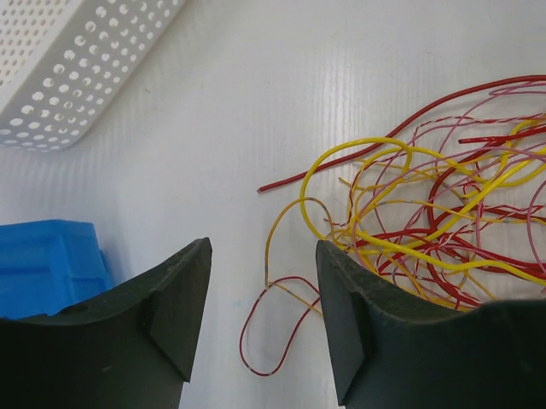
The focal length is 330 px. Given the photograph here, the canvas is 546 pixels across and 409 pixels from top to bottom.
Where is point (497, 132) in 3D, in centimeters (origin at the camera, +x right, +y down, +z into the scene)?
(13.8, -4.8, 20.4)

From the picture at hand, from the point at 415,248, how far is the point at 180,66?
0.227 metres

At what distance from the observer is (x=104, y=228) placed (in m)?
0.273

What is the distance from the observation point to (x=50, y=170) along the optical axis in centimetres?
29.6

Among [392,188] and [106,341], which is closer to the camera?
[106,341]

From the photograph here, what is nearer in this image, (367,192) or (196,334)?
(196,334)

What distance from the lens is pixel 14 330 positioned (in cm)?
4.1

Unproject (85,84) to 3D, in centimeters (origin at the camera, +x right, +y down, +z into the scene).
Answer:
(-14.0, -9.2, 24.3)

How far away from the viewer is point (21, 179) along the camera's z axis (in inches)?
11.96

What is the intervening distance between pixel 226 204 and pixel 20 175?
0.210m

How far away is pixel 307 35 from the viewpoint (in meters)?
0.246

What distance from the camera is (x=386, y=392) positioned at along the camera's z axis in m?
0.066

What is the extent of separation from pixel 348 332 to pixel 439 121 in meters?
0.176

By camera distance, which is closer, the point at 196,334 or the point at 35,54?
the point at 196,334

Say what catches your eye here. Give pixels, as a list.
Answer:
- cables (426,221)

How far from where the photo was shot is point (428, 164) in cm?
21.2

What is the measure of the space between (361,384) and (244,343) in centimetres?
16.7

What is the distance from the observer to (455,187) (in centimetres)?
20.6
